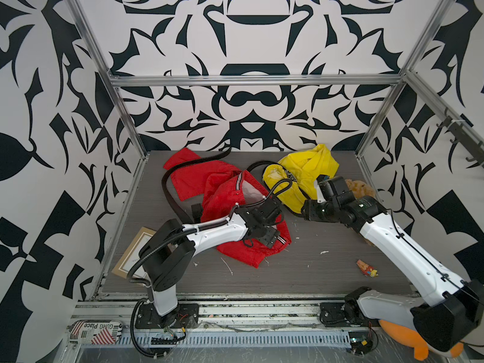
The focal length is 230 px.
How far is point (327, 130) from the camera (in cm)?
116.7
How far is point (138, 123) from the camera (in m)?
1.121
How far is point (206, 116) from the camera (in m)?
1.101
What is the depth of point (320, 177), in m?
0.726
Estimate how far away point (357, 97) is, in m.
1.032
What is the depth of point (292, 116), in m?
1.103
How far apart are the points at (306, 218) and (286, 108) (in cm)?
58.0
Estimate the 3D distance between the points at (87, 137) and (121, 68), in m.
0.313
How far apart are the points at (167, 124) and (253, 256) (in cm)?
75.1
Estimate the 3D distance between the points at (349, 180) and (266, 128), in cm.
46.3
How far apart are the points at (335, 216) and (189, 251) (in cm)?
38.8
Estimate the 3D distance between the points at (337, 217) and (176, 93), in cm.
82.3
